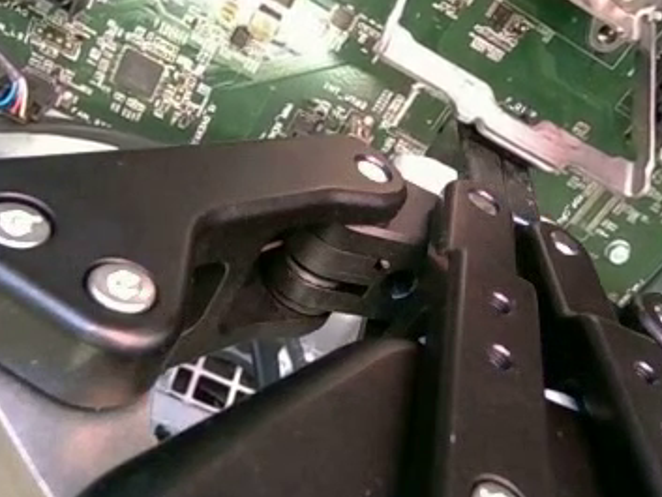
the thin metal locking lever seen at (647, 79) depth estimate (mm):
179
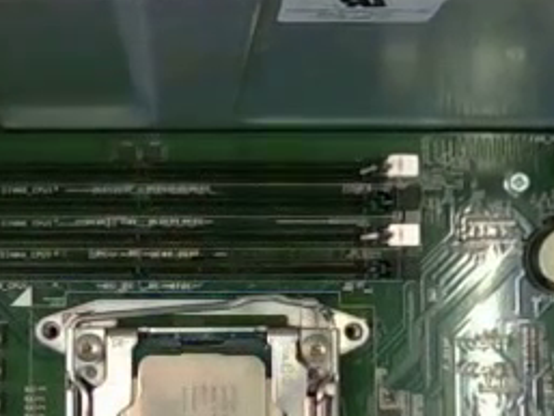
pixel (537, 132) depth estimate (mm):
285
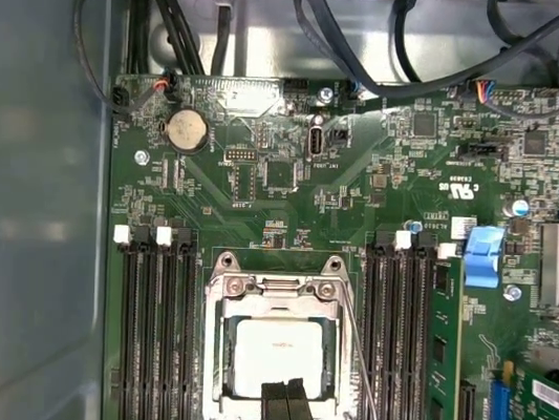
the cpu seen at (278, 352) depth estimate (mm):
203
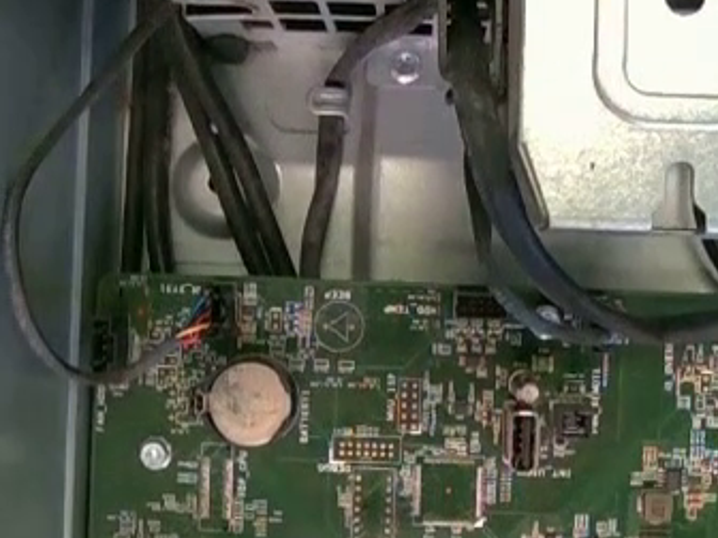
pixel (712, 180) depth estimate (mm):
123
